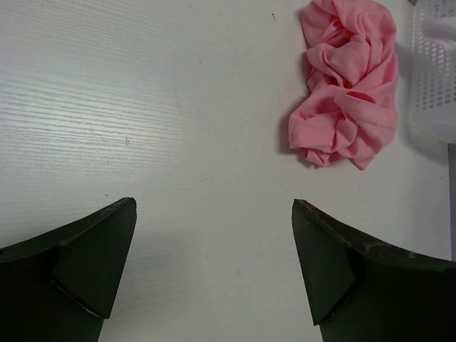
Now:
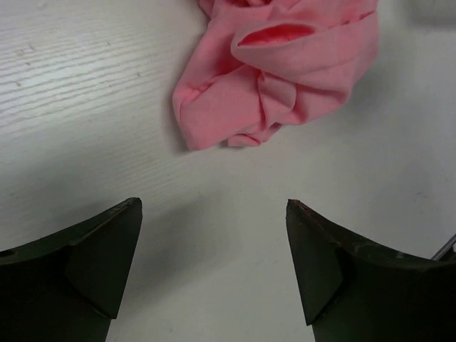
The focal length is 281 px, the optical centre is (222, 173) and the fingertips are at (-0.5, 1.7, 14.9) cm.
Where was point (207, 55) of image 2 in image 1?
[314, 102]
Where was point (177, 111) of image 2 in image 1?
[291, 124]
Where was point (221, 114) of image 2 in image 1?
[315, 132]
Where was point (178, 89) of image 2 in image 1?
[294, 113]
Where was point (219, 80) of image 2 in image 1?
[317, 115]
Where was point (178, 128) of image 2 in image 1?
[287, 134]
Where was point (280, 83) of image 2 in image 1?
[352, 123]
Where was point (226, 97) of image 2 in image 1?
[319, 124]
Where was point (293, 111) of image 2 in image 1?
[348, 148]
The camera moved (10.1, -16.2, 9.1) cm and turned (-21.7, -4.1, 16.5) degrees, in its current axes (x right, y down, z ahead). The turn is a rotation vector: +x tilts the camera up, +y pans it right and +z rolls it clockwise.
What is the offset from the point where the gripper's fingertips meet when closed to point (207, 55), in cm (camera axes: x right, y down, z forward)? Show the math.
Same point in image 1: (314, 102)
Lens distortion: small
Without the rotation = (314, 102) rotated by (21.7, 4.1, -16.5) degrees = (312, -68)
Disparity in y = -68 − 55 = -123 px
Pixels from centre = -68 − 173 = -241 px
Depth = (focal length × move down − pixels from centre × move ahead) ÷ disparity = (281 × (-16.2) − (-241) × 9.1) ÷ (-123) = (-4552.2 − (-2193.1)) ÷ (-123) = -2359.1 ÷ (-123) = 19.2 cm
Right of the camera = (x − centre x) × depth ÷ focal length = (207 − 222) × 19.2 ÷ 281 = -1.0 cm
Down from the camera = (y − centre y) × depth ÷ focal length = (55 − 173) × 19.2 ÷ 281 = -8.1 cm
From the fingertips = (right, down, depth) − fingertips = (-1.0, -8.1, 19.2) − (-0.5, 1.7, 14.9) = (-0.5, -9.8, 4.3) cm
Is that point where the fingertips would close? no
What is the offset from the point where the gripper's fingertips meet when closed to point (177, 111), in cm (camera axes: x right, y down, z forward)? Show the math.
Same point in image 1: (291, 124)
Lens distortion: small
Without the rotation = (291, 124) rotated by (21.7, 4.1, -16.5) degrees = (289, -27)
Disparity in y = -27 − 111 = -138 px
Pixels from centre = -27 − 173 = -200 px
Depth = (focal length × move down − pixels from centre × move ahead) ÷ disparity = (281 × (-16.2) − (-200) × 9.1) ÷ (-138) = (-4552.2 − (-1820)) ÷ (-138) = -2732.2 ÷ (-138) = 19.8 cm
Right of the camera = (x − centre x) × depth ÷ focal length = (177 − 222) × 19.8 ÷ 281 = -3.2 cm
Down from the camera = (y − centre y) × depth ÷ focal length = (111 − 173) × 19.8 ÷ 281 = -4.4 cm
From the fingertips = (right, down, depth) − fingertips = (-3.2, -4.4, 19.8) − (-0.5, 1.7, 14.9) = (-2.7, -6.1, 4.9) cm
Is that point where the fingertips would close? no
